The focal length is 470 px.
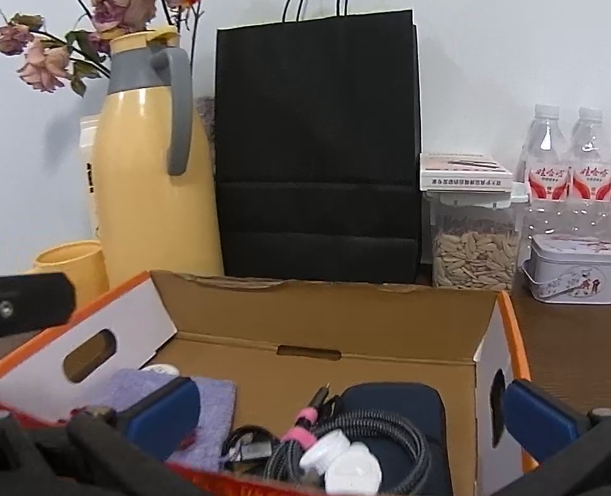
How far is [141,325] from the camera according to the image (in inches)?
16.17

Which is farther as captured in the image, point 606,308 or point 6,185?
point 6,185

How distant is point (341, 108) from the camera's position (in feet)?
1.707

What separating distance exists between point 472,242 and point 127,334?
0.370 meters

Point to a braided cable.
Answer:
(397,437)

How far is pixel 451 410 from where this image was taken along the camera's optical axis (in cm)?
31.8

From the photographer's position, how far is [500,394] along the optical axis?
25.9 centimetres

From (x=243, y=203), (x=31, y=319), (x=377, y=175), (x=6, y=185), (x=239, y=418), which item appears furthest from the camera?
(x=6, y=185)

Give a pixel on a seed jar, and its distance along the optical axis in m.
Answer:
(476, 249), 0.497 m

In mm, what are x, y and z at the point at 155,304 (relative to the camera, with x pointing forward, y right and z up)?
(436, -146, -53)

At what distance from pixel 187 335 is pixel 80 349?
127 mm

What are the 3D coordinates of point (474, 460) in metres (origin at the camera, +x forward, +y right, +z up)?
(0.265, 0.107, -0.137)

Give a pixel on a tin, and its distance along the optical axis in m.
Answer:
[573, 274], 0.463 m

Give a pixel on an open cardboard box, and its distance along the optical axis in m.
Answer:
(328, 321), 0.398 m

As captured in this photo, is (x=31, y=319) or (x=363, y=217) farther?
(x=363, y=217)

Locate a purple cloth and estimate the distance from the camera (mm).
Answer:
[211,409], 320 mm

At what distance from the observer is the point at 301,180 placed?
55.9 cm

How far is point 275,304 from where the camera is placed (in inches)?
16.09

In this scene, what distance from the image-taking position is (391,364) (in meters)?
0.385

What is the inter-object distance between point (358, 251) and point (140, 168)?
0.877ft

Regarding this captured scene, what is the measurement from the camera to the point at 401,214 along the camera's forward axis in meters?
0.526

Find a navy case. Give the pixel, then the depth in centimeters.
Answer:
(403,400), 28.5 centimeters

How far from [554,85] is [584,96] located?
0.045 m
